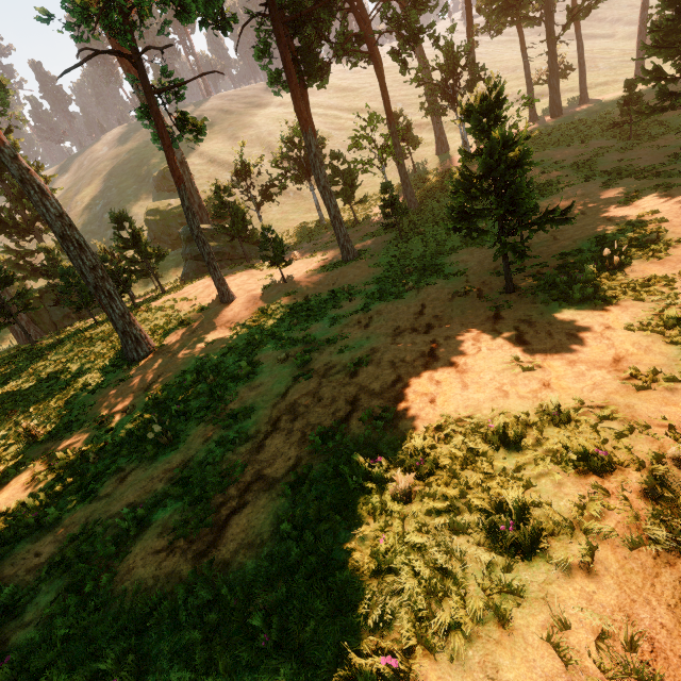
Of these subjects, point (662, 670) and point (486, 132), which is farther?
point (486, 132)

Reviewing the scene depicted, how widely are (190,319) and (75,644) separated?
14700 millimetres

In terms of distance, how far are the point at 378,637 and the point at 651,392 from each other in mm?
5786

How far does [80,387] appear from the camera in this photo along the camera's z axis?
1401 cm

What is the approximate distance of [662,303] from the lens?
8000mm

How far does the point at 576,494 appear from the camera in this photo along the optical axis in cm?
425

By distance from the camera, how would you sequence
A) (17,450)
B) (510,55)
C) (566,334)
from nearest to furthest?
(566,334) < (17,450) < (510,55)

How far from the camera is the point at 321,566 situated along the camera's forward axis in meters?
4.55

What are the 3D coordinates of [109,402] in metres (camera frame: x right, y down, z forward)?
(-8.74, 2.35, 12.86)

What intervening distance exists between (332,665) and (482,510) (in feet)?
8.01

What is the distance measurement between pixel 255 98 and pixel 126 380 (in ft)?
257

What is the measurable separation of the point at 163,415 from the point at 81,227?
5483cm

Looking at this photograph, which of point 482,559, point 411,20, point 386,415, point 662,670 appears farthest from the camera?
point 411,20

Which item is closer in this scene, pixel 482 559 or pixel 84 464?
pixel 482 559

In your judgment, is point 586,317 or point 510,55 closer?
point 586,317

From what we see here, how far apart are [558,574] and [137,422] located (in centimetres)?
1178

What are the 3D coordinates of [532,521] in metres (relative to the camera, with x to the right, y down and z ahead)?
(2.18, 2.06, 3.87)

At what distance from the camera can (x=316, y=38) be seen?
21.6 metres

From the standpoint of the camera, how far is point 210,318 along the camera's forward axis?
17.6m

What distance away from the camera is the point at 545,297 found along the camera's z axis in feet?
34.2

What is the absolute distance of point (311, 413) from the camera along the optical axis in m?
8.28

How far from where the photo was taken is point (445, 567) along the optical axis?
13.1 feet

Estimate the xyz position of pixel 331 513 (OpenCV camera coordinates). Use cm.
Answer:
(-14, 267, 527)
